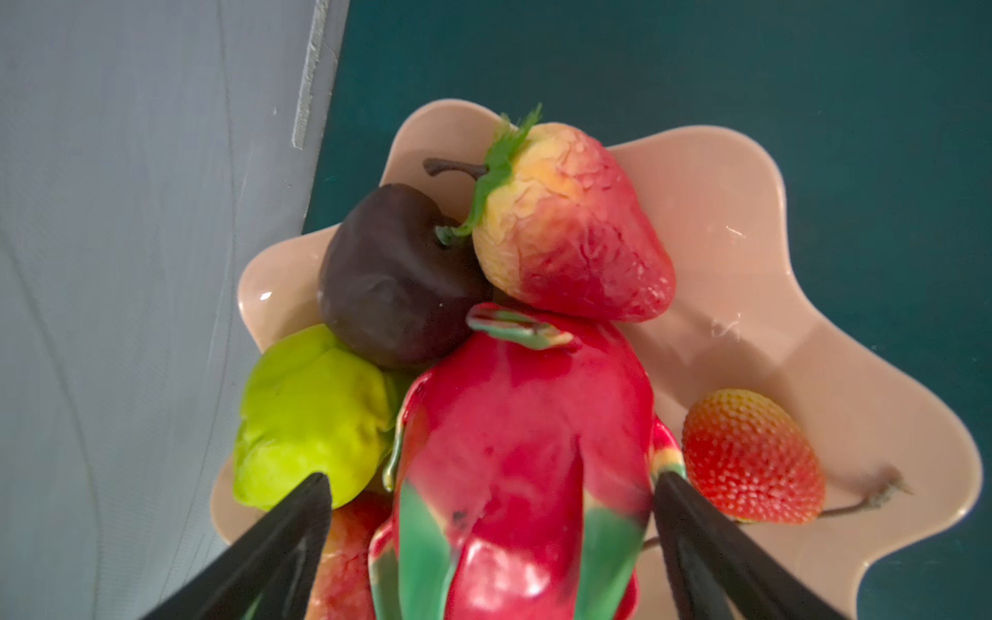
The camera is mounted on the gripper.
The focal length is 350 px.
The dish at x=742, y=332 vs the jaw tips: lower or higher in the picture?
higher

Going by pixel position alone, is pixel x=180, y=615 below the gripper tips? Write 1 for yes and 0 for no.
1

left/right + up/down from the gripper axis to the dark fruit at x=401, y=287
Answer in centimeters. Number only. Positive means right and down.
[-2.7, -4.3]

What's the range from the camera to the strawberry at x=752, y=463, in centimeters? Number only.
11.0

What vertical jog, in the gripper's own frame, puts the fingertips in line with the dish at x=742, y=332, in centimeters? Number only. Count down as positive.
-2.2

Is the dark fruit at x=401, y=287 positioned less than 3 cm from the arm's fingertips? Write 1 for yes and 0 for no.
0

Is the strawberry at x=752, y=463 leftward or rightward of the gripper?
right

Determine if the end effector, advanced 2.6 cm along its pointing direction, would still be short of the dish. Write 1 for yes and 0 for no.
1

